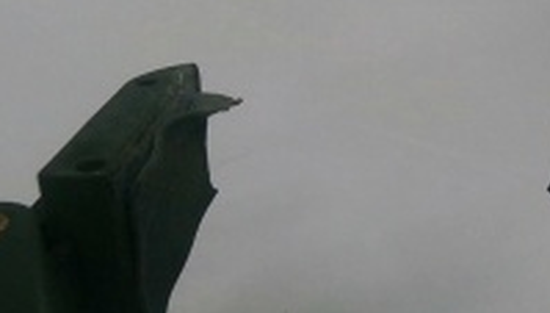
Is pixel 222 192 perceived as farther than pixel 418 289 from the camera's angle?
Yes

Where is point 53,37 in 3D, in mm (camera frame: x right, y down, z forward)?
(-75, -41, 218)

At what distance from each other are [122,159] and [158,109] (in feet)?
0.052

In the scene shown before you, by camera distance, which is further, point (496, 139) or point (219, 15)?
point (219, 15)

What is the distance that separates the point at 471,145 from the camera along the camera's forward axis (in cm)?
18.9

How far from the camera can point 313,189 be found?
0.176 meters

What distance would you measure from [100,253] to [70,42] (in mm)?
152

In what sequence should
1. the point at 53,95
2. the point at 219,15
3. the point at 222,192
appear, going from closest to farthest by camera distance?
the point at 222,192 < the point at 53,95 < the point at 219,15

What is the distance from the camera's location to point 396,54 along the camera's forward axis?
21.7 centimetres

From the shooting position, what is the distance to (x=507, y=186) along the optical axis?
0.178 m

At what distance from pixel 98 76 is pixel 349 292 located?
11.0 centimetres

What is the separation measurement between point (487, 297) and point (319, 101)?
0.083 meters

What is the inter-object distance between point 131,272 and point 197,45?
14.6 cm

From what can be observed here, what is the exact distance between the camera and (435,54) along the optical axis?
21.8cm

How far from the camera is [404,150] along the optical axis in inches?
7.34

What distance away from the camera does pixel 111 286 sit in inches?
3.23

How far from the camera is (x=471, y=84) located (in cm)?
20.7

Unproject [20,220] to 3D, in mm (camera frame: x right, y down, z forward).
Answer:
(-31, 8, 79)

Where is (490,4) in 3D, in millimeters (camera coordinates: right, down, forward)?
(90, -63, 240)

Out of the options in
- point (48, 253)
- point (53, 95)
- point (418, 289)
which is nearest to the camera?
point (48, 253)

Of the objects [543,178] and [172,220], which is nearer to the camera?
[172,220]

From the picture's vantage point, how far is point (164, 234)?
9.0 centimetres

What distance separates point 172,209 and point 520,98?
15.3 centimetres
